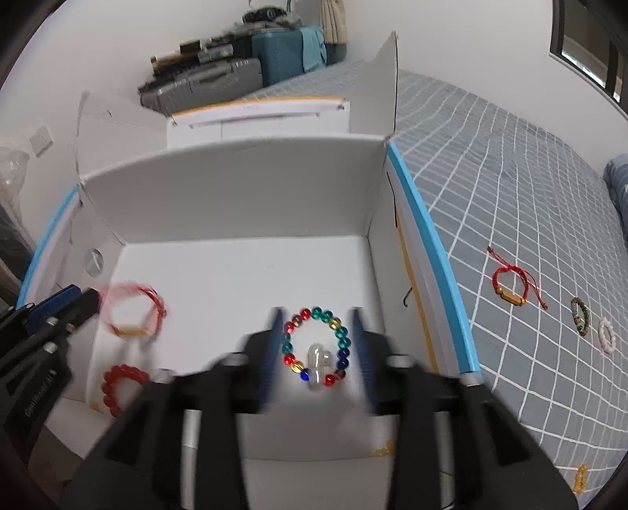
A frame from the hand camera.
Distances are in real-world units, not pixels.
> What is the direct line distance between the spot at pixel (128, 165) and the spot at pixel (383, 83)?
A string stretched from the spot at pixel (128, 165) to the spot at pixel (383, 83) would measure 10.2 inches.
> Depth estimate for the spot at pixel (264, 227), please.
From the lens, the spot at pixel (264, 227) is about 9.9 inches away.
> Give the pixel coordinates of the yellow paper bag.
I don't see a yellow paper bag.
